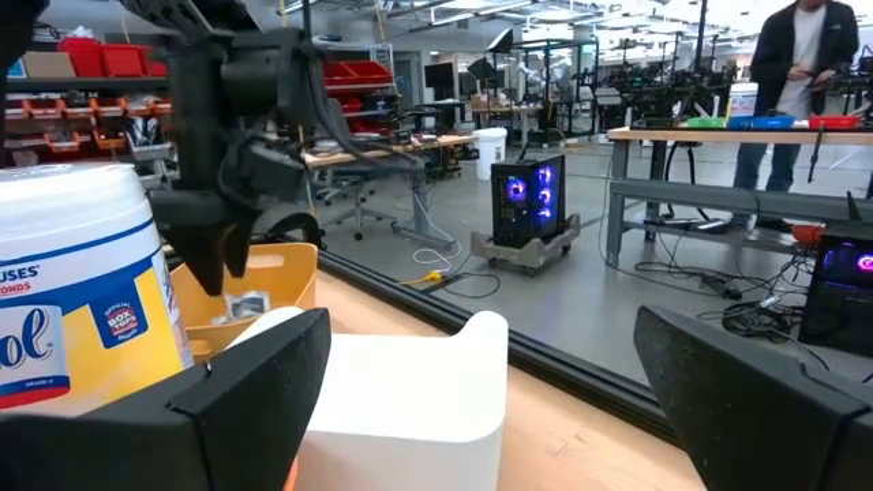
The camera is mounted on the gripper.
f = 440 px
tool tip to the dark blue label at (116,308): 0.144 m
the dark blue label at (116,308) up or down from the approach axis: down
